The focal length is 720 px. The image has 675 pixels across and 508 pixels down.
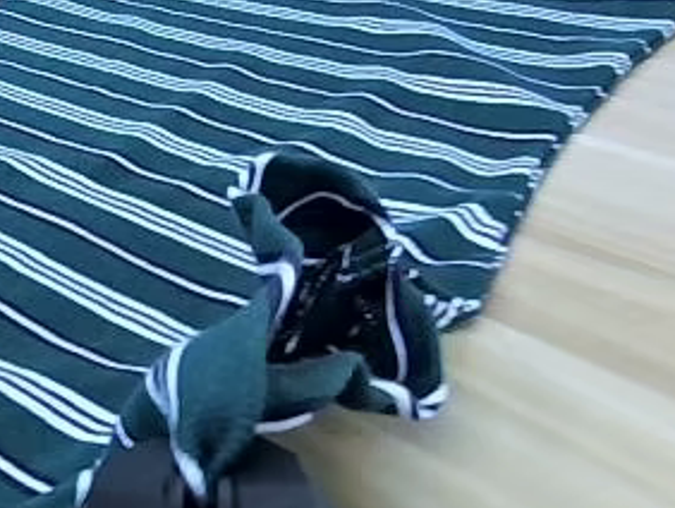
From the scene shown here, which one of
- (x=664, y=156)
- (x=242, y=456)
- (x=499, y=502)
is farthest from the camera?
(x=664, y=156)

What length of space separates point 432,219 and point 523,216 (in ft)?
0.074

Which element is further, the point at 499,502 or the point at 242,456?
the point at 499,502

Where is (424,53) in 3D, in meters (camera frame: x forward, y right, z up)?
(0.274, 0.028, 0.066)

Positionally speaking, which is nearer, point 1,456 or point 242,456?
point 242,456

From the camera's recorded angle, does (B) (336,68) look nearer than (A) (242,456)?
No

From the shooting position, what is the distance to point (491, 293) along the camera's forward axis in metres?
0.182

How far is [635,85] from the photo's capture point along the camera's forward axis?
0.249m

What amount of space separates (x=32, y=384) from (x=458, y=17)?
0.681 feet

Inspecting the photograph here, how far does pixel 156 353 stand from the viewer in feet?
0.552

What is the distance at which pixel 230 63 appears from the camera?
283 mm

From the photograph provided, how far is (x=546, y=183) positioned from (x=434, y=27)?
0.100 m

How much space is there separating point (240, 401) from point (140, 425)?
17 millimetres

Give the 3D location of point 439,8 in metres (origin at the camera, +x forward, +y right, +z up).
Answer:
(0.301, 0.035, 0.088)

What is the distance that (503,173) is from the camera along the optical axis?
21.8 cm

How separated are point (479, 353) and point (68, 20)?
0.254 metres

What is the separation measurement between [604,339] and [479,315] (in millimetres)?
26

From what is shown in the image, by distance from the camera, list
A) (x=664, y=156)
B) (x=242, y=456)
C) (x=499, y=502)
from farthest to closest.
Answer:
(x=664, y=156), (x=499, y=502), (x=242, y=456)

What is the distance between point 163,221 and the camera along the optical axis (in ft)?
0.684

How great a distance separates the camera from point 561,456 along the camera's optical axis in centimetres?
14.7

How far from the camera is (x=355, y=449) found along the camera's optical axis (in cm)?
14.7

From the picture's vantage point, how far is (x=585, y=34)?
276 mm

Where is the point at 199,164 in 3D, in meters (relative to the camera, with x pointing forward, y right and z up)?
(0.230, -0.043, 0.028)
